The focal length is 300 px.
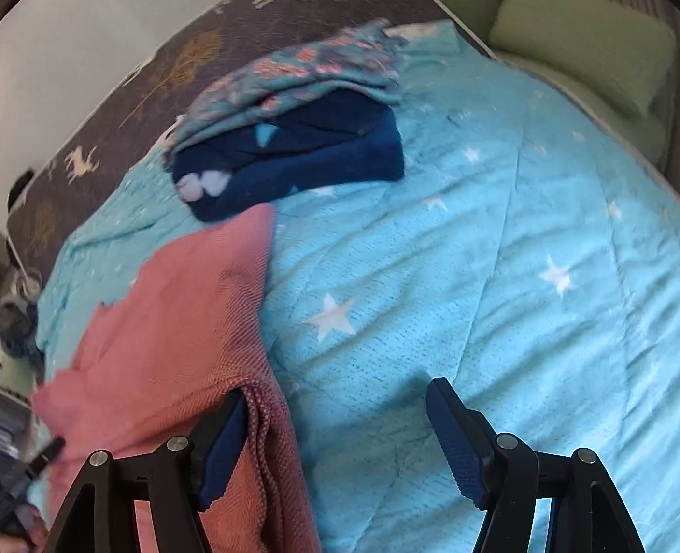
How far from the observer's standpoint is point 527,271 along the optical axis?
5.91 inches

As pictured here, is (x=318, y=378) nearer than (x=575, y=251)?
Yes

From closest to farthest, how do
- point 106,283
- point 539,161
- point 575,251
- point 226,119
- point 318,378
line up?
point 318,378 → point 575,251 → point 226,119 → point 539,161 → point 106,283

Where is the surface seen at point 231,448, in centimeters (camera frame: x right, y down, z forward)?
(-3.5, 5.4, 7.9)

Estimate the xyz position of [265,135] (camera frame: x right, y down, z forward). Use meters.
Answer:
(-0.057, -0.110, 0.207)

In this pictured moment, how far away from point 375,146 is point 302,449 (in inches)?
8.12

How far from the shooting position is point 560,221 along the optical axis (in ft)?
0.57

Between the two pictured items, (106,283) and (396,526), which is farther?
(106,283)

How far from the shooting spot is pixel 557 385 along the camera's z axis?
101 millimetres

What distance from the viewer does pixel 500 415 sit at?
0.10 meters

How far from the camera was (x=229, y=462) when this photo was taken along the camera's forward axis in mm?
75

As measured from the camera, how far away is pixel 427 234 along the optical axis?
0.590 feet

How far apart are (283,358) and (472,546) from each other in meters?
0.12

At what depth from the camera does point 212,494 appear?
0.192 ft

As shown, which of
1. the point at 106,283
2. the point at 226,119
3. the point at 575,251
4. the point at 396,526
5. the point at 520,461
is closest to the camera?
the point at 520,461

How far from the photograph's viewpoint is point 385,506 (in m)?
0.09

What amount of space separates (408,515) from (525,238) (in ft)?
0.57

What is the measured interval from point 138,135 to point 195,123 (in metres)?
0.80

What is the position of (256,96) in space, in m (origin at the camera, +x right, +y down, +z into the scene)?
(-0.060, -0.133, 0.184)

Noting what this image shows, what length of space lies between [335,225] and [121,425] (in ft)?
0.65

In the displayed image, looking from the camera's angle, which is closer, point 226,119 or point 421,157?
point 226,119

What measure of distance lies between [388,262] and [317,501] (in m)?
0.13

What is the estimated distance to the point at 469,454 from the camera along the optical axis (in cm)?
6.7
